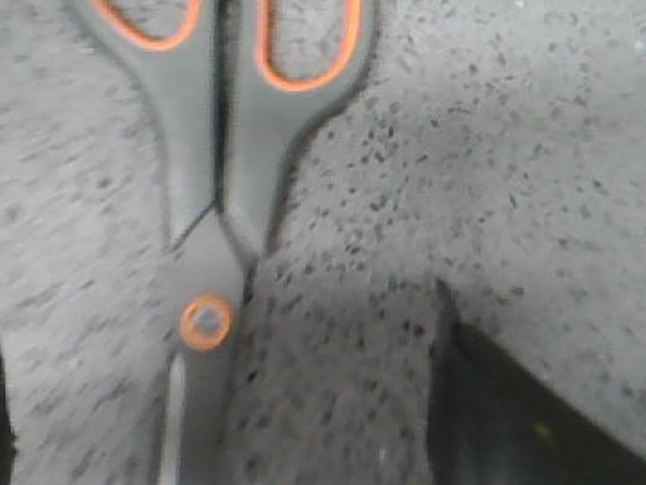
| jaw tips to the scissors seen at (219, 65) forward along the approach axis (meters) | 0.100 |
